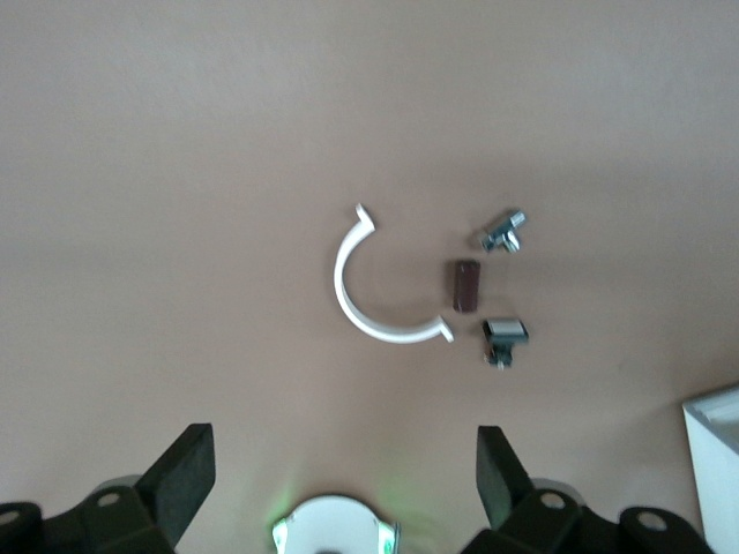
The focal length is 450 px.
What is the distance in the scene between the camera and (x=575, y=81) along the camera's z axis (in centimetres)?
47.6

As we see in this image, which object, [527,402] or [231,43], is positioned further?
[527,402]

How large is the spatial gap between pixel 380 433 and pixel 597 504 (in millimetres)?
366

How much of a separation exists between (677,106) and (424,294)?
0.349 metres

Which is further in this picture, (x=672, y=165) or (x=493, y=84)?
(x=672, y=165)

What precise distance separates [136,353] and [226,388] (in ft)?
0.412

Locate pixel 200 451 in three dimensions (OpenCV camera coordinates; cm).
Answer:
(-5.4, 5.3, 13.9)

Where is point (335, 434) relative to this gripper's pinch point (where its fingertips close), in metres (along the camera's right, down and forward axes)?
(-0.043, 0.156, 0.473)

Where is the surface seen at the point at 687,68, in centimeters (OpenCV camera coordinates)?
(33.5, -22.7, 47.3)

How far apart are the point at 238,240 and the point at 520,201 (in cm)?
33.6

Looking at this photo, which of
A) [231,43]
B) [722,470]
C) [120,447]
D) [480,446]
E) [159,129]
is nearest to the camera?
[480,446]

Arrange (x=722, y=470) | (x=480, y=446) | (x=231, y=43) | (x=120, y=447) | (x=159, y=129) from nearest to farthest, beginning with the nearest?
(x=480, y=446)
(x=231, y=43)
(x=159, y=129)
(x=722, y=470)
(x=120, y=447)

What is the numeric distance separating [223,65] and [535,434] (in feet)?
2.033

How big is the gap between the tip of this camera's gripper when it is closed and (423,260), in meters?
0.399

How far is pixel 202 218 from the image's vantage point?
1.727 feet

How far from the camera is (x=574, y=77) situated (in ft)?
1.558

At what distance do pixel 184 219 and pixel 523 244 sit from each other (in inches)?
15.99

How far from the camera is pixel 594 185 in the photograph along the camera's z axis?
0.516 metres

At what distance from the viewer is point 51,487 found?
0.669 m

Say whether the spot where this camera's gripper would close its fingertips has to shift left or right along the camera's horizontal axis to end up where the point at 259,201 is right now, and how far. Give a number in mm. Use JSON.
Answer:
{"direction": "left", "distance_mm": 122}

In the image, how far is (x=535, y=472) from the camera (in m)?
0.666

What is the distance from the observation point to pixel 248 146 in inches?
19.61

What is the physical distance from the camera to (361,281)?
1.823ft

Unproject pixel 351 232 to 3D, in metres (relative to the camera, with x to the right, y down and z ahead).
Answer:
(-0.026, -0.059, 0.532)

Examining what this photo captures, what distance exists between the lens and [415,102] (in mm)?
483

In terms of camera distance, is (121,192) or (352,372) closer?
(121,192)

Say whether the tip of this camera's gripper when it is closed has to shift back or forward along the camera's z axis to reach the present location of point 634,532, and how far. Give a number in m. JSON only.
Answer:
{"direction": "back", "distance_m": 0.071}
